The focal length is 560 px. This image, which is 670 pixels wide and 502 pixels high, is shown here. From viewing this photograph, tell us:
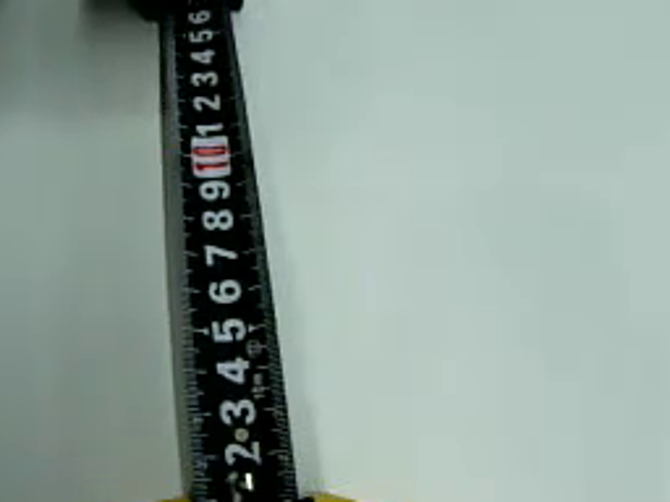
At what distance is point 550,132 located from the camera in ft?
0.599

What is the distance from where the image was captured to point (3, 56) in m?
0.178

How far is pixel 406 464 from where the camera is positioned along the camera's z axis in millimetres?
138

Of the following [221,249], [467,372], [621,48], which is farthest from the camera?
[621,48]

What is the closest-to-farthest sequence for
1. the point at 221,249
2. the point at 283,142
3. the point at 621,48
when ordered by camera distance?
the point at 221,249 → the point at 283,142 → the point at 621,48

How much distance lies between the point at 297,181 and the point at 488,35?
10.0cm

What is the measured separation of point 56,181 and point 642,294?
19.4 cm

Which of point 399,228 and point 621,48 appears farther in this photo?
point 621,48

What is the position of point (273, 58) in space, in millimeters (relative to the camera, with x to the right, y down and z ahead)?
(-20, -67, 185)

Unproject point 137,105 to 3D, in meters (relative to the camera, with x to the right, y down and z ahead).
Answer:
(-0.066, -0.049, 0.173)

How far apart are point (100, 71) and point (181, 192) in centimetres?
8.1

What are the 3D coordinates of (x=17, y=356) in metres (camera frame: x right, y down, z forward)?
(-0.089, 0.032, 0.137)

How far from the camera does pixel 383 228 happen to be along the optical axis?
0.163 meters

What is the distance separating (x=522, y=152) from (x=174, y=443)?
0.460 ft

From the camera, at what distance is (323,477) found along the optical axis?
135 millimetres

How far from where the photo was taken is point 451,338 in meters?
0.152

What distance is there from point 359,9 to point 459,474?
16.4 cm

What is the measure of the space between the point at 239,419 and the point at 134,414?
40mm

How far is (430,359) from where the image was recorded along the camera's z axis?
0.149 metres

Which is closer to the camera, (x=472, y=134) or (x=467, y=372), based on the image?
(x=467, y=372)

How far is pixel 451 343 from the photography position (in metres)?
0.152

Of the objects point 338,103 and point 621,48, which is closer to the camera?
point 338,103

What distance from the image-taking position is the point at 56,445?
0.426 ft
